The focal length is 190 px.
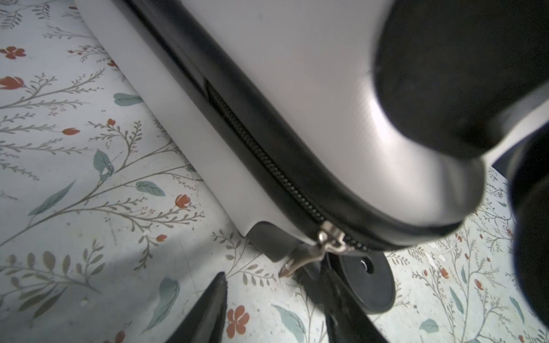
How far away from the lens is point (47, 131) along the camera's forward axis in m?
0.15

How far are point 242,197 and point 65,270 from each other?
113 mm

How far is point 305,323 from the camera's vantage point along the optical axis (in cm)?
14.7

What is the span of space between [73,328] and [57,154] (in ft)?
0.38

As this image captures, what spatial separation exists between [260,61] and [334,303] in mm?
88

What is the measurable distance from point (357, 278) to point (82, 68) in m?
0.30

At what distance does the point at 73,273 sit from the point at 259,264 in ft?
0.38

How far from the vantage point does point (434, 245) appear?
0.810 ft

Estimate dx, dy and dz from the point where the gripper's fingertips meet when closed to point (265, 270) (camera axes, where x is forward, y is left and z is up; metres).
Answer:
(0.063, 0.007, -0.024)

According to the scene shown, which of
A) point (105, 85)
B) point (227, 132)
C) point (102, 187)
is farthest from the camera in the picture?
point (105, 85)

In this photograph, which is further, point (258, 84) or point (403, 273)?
point (403, 273)

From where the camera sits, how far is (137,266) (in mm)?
128

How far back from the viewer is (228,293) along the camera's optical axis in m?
0.14

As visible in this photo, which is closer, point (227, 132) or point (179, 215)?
point (227, 132)

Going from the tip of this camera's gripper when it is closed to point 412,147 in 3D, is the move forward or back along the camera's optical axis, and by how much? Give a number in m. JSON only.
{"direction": "back", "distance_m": 0.036}

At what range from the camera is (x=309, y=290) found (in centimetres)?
15.7

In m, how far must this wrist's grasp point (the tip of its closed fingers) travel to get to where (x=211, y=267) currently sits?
0.07

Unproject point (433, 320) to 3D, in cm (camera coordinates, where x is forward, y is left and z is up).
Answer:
(18.9, -15.7, -13.7)

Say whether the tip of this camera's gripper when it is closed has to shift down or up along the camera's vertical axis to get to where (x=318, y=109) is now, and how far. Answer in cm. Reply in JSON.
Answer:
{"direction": "up", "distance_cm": 6.8}

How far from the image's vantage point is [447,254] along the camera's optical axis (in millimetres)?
248

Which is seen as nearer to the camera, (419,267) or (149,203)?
(149,203)

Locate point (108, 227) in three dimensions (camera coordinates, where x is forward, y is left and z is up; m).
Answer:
(0.133, 0.115, -0.036)

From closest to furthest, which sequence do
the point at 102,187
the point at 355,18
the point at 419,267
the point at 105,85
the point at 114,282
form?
the point at 355,18 → the point at 114,282 → the point at 102,187 → the point at 105,85 → the point at 419,267

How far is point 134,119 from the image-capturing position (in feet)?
0.60

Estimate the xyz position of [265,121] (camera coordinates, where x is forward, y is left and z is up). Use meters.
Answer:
(0.067, 0.003, 0.016)

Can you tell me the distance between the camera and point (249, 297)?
0.468ft

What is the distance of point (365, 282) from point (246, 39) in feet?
0.48
